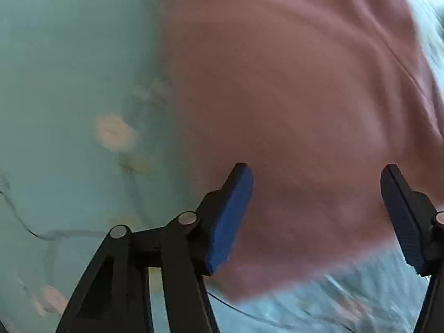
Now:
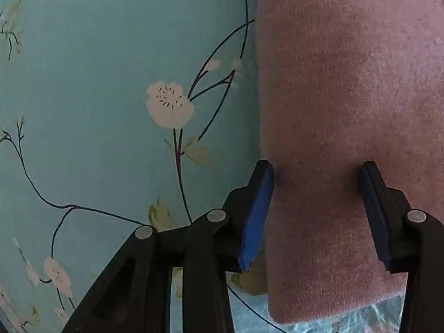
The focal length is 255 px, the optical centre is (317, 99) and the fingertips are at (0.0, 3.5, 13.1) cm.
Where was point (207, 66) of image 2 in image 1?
[139, 96]
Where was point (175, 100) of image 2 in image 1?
[119, 128]
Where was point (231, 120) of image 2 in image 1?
[169, 138]
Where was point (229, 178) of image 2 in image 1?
[176, 187]
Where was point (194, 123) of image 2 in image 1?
[139, 144]
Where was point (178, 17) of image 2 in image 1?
[111, 59]
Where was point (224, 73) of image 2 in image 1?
[154, 99]
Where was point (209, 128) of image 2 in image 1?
[152, 147]
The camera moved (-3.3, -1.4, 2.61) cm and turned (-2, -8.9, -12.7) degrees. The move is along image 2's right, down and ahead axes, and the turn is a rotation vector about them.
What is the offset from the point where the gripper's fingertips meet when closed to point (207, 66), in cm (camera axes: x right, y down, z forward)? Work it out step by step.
Same point in image 1: (139, 96)
Lens distortion: too large to triangulate
Depth by eye ≈ 15.4 cm
Right of the camera ≈ -7.2 cm
Down from the camera ≈ -2.2 cm
Offset = (right, down, depth) − fingertips = (-7.2, -2.2, 15.4) − (0.0, 3.5, 13.1) = (-7.2, -5.7, 2.3) cm
Would closing now pinch that exact spot? no
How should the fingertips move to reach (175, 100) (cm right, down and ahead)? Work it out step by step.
Same point in image 1: (119, 128)
Lens distortion: too large to triangulate
Depth by eye ≈ 14.2 cm
Right of the camera ≈ -8.9 cm
Down from the camera ≈ 0.1 cm
Offset = (right, down, depth) − fingertips = (-8.9, 0.1, 14.2) − (0.0, 3.5, 13.1) = (-8.9, -3.4, 1.1) cm
Would closing now pinch that exact spot? no
